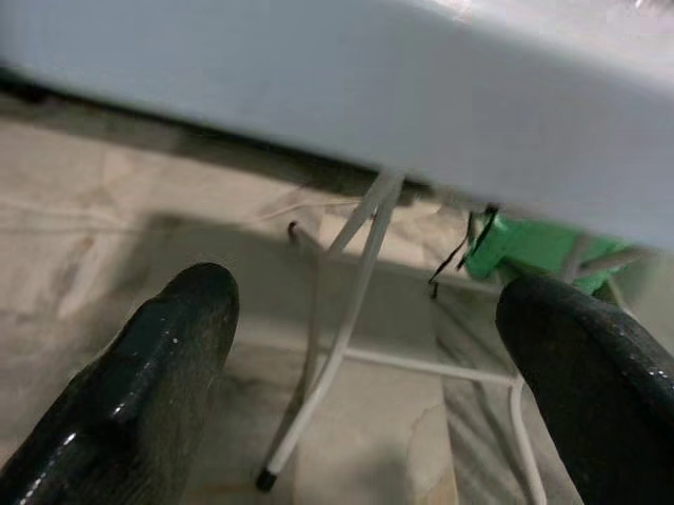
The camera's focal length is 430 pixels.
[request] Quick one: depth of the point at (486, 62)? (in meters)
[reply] 0.100 m
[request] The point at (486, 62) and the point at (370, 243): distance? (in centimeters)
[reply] 58.8 cm
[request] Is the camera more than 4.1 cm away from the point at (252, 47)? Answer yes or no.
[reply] Yes
